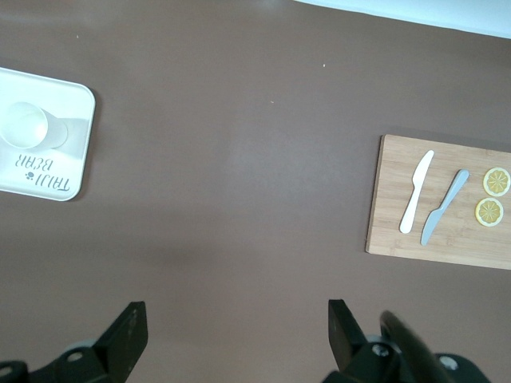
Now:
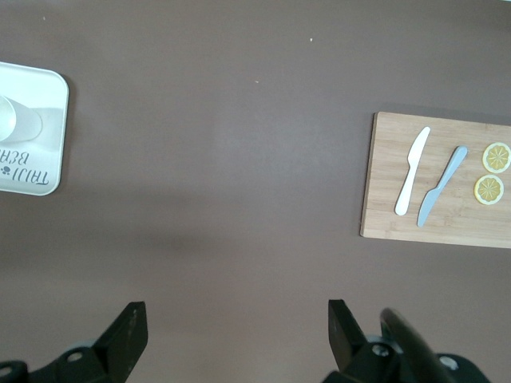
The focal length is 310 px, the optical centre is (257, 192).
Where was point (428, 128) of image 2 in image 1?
[432, 152]
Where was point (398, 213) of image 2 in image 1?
[402, 231]
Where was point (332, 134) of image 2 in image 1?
[341, 154]
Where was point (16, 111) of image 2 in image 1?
[48, 121]
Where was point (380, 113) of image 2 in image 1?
[387, 136]
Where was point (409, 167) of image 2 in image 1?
[413, 187]
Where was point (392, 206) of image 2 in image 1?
[397, 224]
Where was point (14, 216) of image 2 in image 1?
[34, 220]
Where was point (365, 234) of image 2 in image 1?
[370, 251]
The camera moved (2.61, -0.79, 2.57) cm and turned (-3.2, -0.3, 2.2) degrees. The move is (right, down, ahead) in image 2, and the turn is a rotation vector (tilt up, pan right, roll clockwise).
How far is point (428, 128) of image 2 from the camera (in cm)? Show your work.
Same point in image 1: (432, 152)
Lens distortion: small
With the camera's turn undone = (432, 152) rotated by (3.2, 0.3, -2.2) degrees = (434, 127)
Disparity in x = 434 - 428 = 6 px, too small to triangulate
Depth ~ 57.7 cm
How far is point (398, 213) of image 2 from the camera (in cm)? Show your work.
Same point in image 1: (402, 231)
Lens distortion: small
With the camera's turn undone = (402, 231) rotated by (3.2, 0.3, -2.2) degrees = (404, 208)
Disparity in x = 404 - 398 = 6 px, too small to triangulate
Depth ~ 58.7 cm
